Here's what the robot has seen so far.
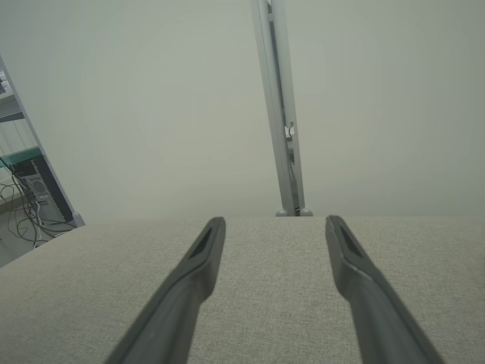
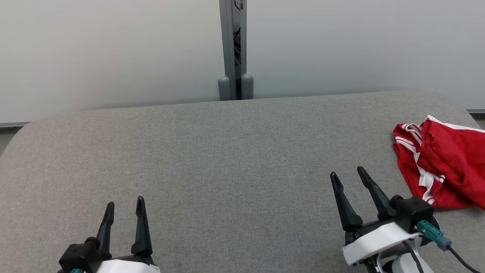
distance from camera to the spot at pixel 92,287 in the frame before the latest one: 354 millimetres
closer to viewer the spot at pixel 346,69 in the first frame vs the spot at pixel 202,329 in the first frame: the spot at pixel 202,329 in the first frame
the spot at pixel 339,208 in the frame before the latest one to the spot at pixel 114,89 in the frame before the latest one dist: 772 millimetres
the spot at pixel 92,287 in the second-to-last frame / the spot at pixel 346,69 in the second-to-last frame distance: 641 millimetres
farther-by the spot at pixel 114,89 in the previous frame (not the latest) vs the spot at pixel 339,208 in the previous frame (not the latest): 141 millimetres
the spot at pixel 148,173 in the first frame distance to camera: 905 millimetres
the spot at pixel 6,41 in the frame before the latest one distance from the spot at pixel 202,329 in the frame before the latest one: 1202 millimetres
